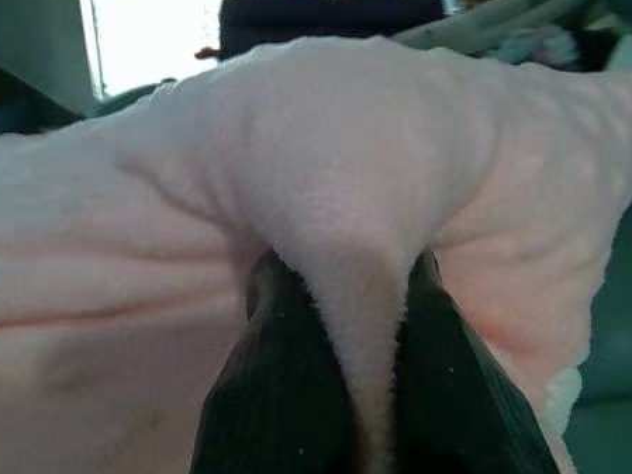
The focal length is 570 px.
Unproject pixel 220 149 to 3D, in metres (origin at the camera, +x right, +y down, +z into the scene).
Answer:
(-0.016, -0.014, 0.094)

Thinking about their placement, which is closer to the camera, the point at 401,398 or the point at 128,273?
the point at 401,398

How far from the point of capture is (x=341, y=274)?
68 mm

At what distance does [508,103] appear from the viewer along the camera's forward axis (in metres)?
0.12

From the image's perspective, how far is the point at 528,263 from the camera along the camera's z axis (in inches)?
4.57

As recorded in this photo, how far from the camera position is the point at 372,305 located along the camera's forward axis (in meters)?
0.07

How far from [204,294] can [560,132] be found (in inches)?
3.29

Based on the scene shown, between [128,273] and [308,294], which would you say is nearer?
[308,294]

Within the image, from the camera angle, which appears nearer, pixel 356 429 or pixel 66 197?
pixel 356 429

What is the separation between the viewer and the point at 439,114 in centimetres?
9.5

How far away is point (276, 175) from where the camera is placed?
80mm

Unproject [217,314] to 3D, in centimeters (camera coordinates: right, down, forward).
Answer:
(-1.8, 1.4, 10.6)

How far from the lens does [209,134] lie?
9.8 centimetres

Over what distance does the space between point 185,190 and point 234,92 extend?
2.0 centimetres

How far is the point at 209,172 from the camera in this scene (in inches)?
3.86

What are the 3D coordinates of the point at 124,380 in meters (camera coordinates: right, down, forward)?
(-0.035, 0.026, 0.103)

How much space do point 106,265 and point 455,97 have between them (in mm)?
72

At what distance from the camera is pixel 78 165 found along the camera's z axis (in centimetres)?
12.3

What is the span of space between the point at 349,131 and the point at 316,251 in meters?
0.02

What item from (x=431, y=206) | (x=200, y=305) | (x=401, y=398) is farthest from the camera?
(x=200, y=305)

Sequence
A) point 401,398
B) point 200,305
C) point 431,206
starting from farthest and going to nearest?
point 200,305 > point 431,206 > point 401,398
